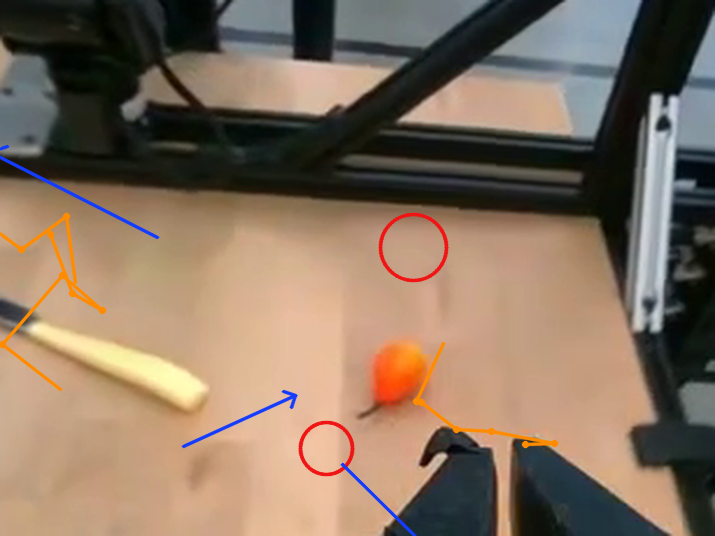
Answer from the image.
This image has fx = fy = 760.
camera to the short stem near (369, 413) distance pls about 41.5cm
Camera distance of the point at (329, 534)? about 36.3cm
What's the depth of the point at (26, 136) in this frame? about 53.4cm
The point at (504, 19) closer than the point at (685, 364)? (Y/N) Y
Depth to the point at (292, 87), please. about 62.2cm
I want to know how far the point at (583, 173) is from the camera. about 56.7cm
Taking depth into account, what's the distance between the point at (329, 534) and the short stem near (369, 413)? about 7.5cm
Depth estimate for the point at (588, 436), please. about 41.2cm
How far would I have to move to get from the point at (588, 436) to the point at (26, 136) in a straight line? about 41.3cm
